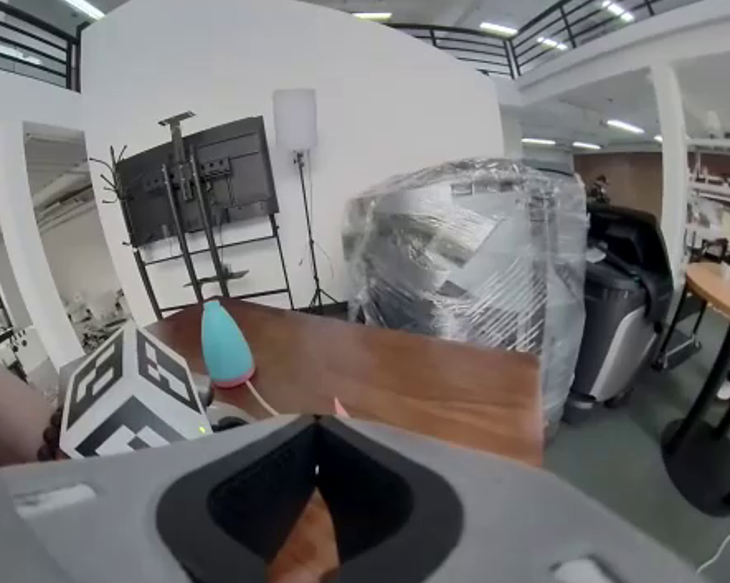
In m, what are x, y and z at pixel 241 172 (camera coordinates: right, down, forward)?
(-0.778, -0.786, 1.408)

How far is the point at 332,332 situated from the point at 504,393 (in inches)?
13.04

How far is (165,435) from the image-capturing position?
0.285ft

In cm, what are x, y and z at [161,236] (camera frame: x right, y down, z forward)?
(-137.5, -38.2, 134.3)

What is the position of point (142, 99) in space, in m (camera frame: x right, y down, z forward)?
(-1.626, -1.508, 1.163)

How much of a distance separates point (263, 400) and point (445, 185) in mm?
530

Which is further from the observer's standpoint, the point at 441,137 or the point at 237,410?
the point at 441,137

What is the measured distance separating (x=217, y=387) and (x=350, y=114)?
1.93m

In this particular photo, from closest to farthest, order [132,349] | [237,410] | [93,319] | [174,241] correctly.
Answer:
[132,349]
[237,410]
[174,241]
[93,319]

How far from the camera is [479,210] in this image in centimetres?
51.5

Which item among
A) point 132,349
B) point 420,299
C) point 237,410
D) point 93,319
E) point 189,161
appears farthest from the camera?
point 93,319

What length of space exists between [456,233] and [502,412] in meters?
0.36

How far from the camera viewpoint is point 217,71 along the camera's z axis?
4.134ft

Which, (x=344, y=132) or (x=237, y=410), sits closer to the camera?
(x=237, y=410)

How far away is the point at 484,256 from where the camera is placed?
536 millimetres

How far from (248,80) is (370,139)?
3.292ft

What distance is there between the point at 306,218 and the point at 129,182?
130.0 cm

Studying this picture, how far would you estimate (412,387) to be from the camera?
35.7cm

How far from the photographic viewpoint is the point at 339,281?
6.449 feet

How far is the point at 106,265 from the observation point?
101.87 inches

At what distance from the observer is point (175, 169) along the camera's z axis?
1216 millimetres

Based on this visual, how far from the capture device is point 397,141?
1777 millimetres
